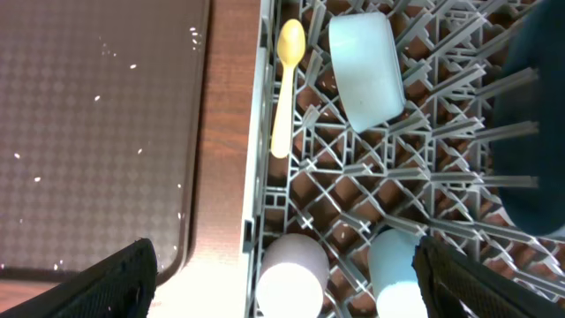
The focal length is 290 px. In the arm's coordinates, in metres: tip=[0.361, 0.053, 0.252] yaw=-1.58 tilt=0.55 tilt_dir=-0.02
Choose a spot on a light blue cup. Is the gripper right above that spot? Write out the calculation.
Light blue cup: pixel (365, 65)
Going straight down, the gripper lands at: (278, 212)
Gap right in the picture ≈ 0.075 m
Gap up in the picture ≈ 0.134 m
Picture right, in the arm's axes = (cos(yaw), sin(yaw)) = (cos(-1.58), sin(-1.58)) = (-0.009, -1.000)
Picture up, in the arm's axes = (-sin(yaw), cos(yaw)) = (1.000, -0.009)
Move = gap right × picture right + gap up × picture up = 0.075 × (-0.009, -1.000) + 0.134 × (1.000, -0.009) = (0.133, -0.076) m
New position = tip + move = (0.361, 0.053) + (0.133, -0.076) = (0.494, -0.023) m
Length of the move = √(0.133² + (-0.076)²) = 0.153 m
Lined up (within 0.02 m)? 0.153 ≥ 0.02, so no
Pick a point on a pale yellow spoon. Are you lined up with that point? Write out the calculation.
Pale yellow spoon: pixel (291, 45)
Going straight down, the gripper lands at: (278, 212)
Gap right in the picture ≈ 0.013 m
Gap up in the picture ≈ 0.192 m
Picture right, in the arm's axes = (cos(yaw), sin(yaw)) = (cos(-1.58), sin(-1.58)) = (-0.009, -1.000)
Picture up, in the arm's axes = (-sin(yaw), cos(yaw)) = (1.000, -0.009)
Move = gap right × picture right + gap up × picture up = 0.013 × (-0.009, -1.000) + 0.192 × (1.000, -0.009) = (0.192, -0.015) m
New position = tip + move = (0.361, 0.053) + (0.192, -0.015) = (0.553, 0.038) m
Length of the move = √(0.192² + (-0.015)²) = 0.193 m
Lined up (within 0.02 m)? 0.193 ≥ 0.02, so no
